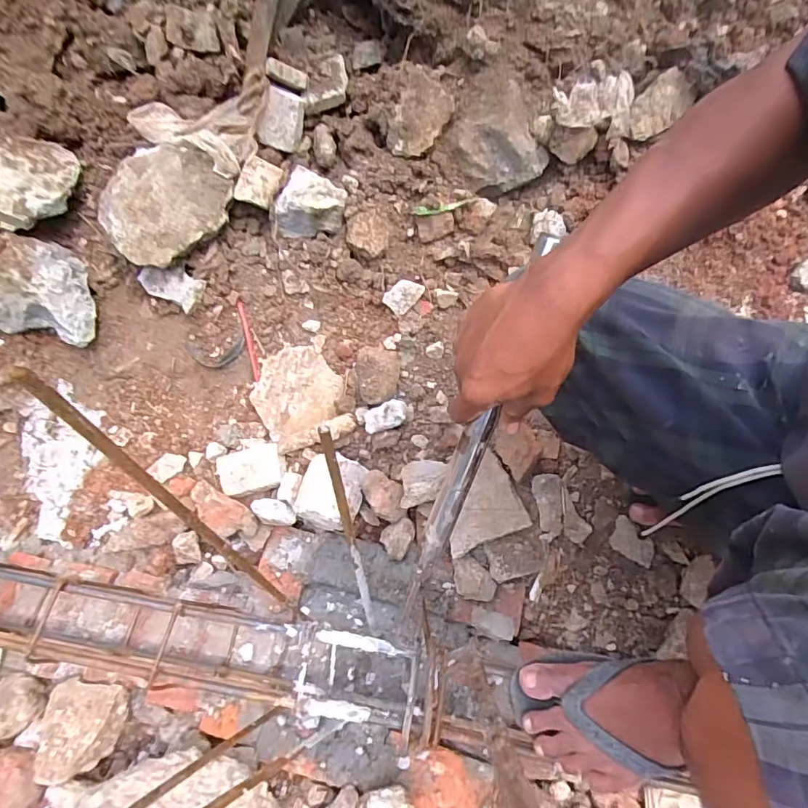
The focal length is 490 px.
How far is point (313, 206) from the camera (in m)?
0.778
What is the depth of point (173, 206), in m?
0.733
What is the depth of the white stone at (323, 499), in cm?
75.6
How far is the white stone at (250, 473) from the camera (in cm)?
81.2
